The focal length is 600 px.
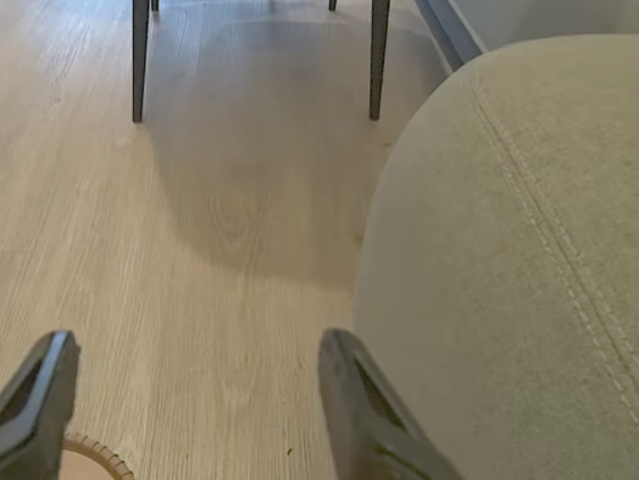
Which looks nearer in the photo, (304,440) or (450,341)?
(450,341)

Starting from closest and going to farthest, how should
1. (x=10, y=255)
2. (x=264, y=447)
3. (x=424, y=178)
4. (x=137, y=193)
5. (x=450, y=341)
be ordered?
(x=450, y=341)
(x=424, y=178)
(x=264, y=447)
(x=10, y=255)
(x=137, y=193)

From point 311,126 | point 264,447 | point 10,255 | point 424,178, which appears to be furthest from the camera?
point 311,126

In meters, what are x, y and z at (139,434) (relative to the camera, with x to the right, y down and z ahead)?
(-0.170, 0.186, 0.556)

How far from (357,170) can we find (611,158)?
23.73 inches

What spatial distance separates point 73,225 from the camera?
0.767m

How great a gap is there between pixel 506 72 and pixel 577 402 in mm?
230

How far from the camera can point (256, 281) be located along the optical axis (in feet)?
2.384

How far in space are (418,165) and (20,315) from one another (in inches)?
18.88

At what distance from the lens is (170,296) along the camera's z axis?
69.2cm

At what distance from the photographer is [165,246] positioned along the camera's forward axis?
757 mm

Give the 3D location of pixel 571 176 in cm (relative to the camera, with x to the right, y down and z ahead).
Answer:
(11.9, -3.1, 32.3)

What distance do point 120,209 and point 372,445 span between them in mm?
768

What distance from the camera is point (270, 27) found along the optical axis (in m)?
1.269

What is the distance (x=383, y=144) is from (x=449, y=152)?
1.919 ft

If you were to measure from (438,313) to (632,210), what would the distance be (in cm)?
10.7

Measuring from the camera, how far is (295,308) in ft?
2.297

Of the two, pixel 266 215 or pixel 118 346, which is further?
pixel 266 215

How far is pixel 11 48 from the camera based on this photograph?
1.131m

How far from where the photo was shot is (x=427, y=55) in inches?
47.98

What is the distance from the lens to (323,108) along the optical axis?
104.4 cm

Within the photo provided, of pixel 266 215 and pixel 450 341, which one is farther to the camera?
pixel 266 215

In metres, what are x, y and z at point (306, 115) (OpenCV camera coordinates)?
(-0.024, -0.207, 1.021)
